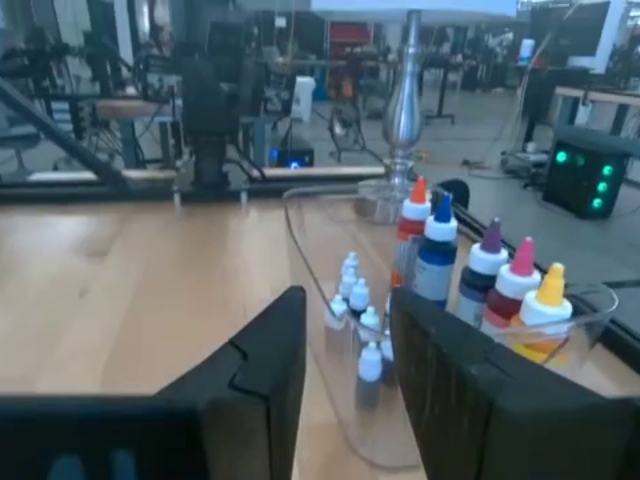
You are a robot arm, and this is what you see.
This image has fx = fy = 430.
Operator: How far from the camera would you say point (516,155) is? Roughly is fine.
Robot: Roughly 404 cm
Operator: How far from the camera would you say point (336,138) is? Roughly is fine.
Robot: Roughly 367 cm
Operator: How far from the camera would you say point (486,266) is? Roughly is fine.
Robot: Roughly 33 cm
